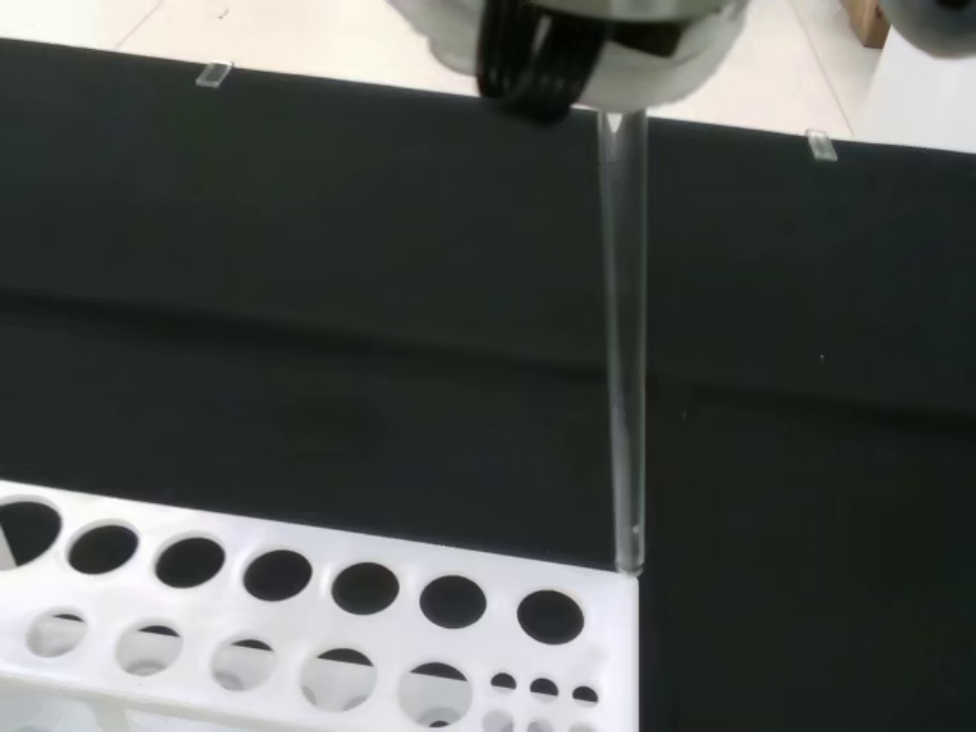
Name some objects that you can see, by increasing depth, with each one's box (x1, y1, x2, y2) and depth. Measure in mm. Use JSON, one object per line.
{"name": "white test tube rack", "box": [0, 482, 639, 732], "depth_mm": 285}
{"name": "clear plastic clip", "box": [195, 61, 233, 88], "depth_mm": 761}
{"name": "clear plastic clip", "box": [805, 130, 837, 162], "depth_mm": 770}

